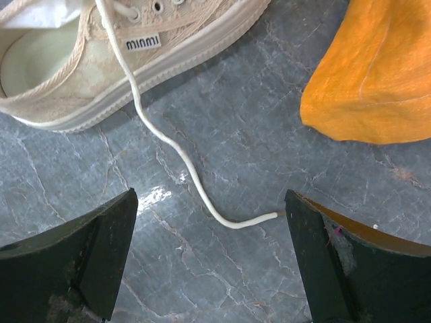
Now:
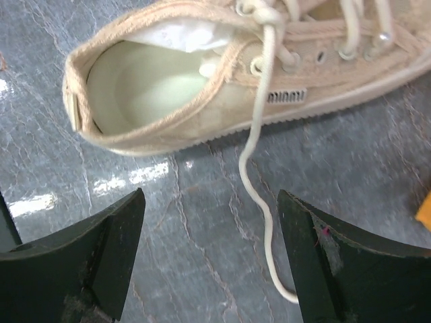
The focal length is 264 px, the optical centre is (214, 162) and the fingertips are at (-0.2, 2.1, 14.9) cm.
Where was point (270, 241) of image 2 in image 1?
[199, 180]
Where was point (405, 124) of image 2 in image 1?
[277, 53]
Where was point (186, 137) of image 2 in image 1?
[82, 96]
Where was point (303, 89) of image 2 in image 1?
[156, 34]
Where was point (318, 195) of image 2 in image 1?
[227, 130]
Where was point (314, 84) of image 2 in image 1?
[163, 29]
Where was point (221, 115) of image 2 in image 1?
[99, 69]
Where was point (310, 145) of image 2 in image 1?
[207, 90]
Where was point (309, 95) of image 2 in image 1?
[164, 38]
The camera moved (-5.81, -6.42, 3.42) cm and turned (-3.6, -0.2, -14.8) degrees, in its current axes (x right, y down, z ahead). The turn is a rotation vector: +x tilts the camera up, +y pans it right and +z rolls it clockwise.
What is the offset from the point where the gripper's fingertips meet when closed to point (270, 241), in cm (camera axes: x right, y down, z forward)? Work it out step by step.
Same point in image 1: (199, 180)
Lens distortion: small
Corrected for the turn = (199, 180) rotated by (3.6, 0.2, 14.8) degrees = (198, 159)
Disparity in y = 159 - 241 = -82 px
Pixels from centre = 159 - 162 = -3 px
Depth = (focal length * move down - pixels from centre * move ahead) / disparity = (264 * (-6.42) - (-3) * 3.42) / (-82) = (-1694.88 - (-10.26)) / (-82) = -1684.62 / (-82) = 20.5 cm
Right of the camera = (x - centre x) * depth / focal length = (270 - 214) * 20.5 / 264 = 4.3 cm
Down from the camera = (y - centre y) * depth / focal length = (241 - 162) * 20.5 / 264 = 6.1 cm
Offset = (right, down, depth) - fingertips = (4.3, 6.1, 20.5) - (-0.2, 2.1, 14.9) = (4.5, 4.0, 5.6) cm
Between the fingers? no
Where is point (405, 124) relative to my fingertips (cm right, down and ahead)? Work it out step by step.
Same point in image 1: (277, 53)
Lens distortion: small
Corrected for the turn = (277, 53) rotated by (3.6, 0.2, 14.8) degrees = (308, 54)
Disparity in x = 308 - 405 = -97 px
Pixels from centre = 308 - 214 = 94 px
Depth = (focal length * move right - pixels from centre * move ahead) / disparity = (264 * (-5.81) - 94 * 3.42) / (-97) = (-1533.84 - 321.48) / (-97) = -1855.32 / (-97) = 19.1 cm
Right of the camera ≈ 14.0 cm
Down from the camera ≈ -2.8 cm
Offset = (right, down, depth) - fingertips = (14.0, -2.8, 19.1) - (-0.2, 2.1, 14.9) = (14.2, -4.9, 4.2) cm
Between the fingers? no
